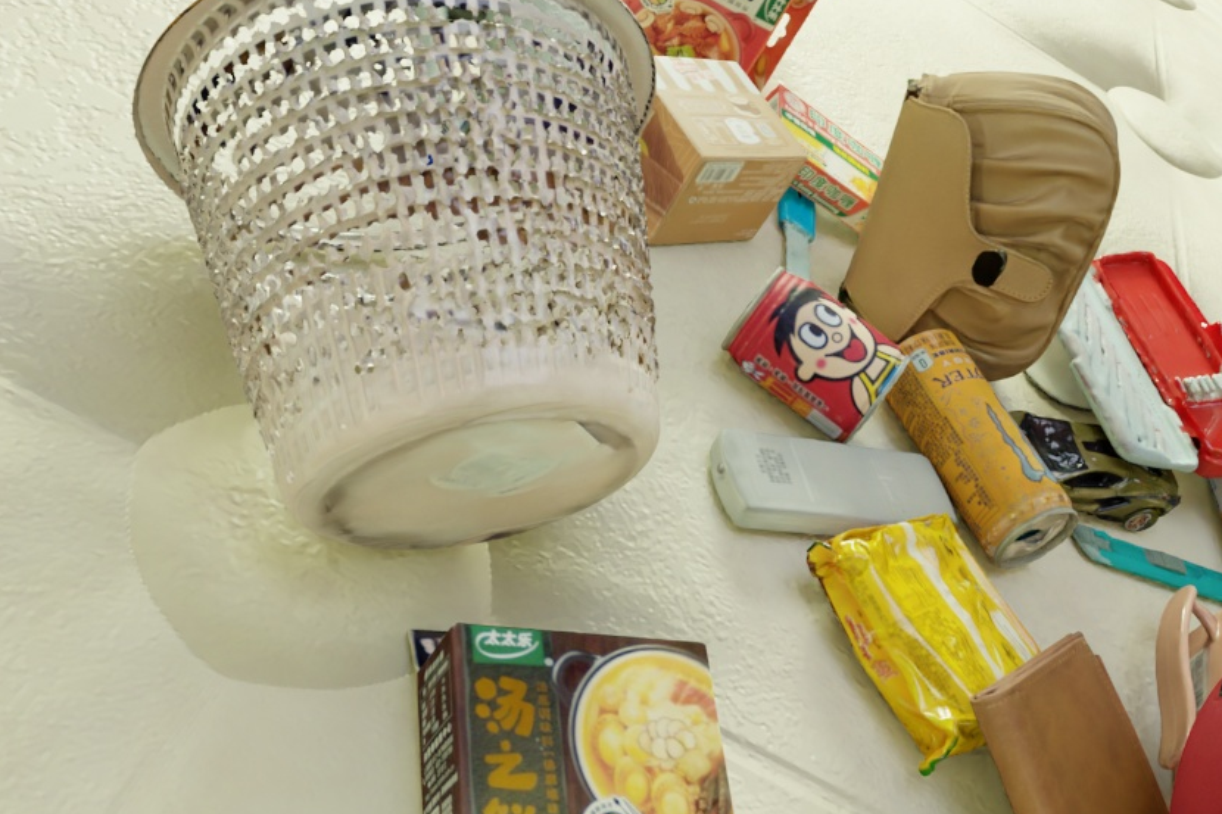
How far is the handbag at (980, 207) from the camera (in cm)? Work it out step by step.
Edge pixels: (1081, 85), (985, 378)
True size ≈ 19.6 cm
Apparent size = √((1081 - 985)² + (378 - 85)²) = 308 px
Focal length ≈ 1350 px
Depth = focal length × true size / apparent size = 1350 × 19.6 / 308 = 85.9 cm
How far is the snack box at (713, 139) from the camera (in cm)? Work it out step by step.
Edge pixels: (720, 60), (720, 242)
True size ≈ 11.6 cm
Apparent size = 242 - 60 = 182 px
Depth = focal length × true size / apparent size = 1350 × 11.6 / 182 = 86.0 cm
